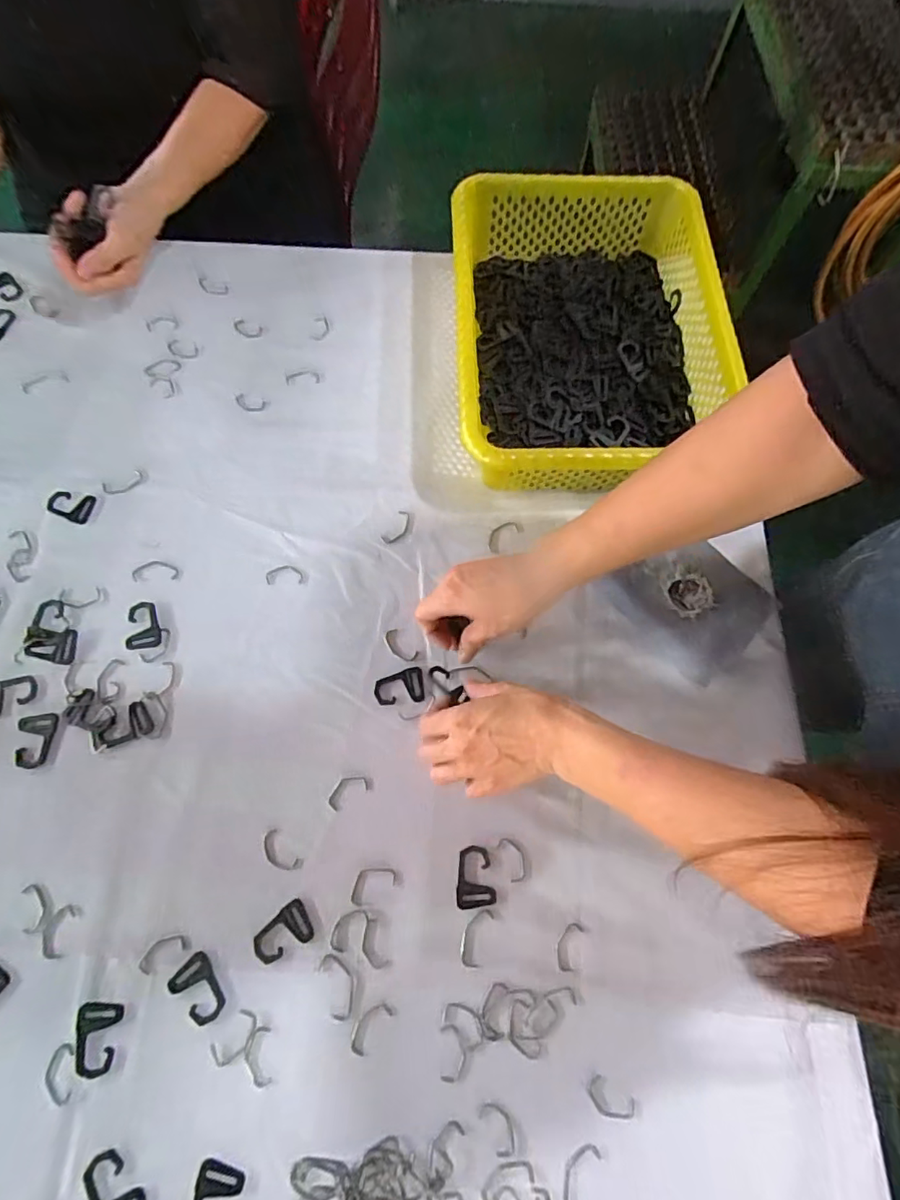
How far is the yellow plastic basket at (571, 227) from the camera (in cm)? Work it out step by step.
Edges: (599, 177), (599, 490)
Physical span: about 31.6 cm
Span in the image = 490 - 177 = 313 px
Focal length: about 550 px
Depth = focal length * physical span / span in the image = 550 * 31.6 / 313 = 55.5 cm
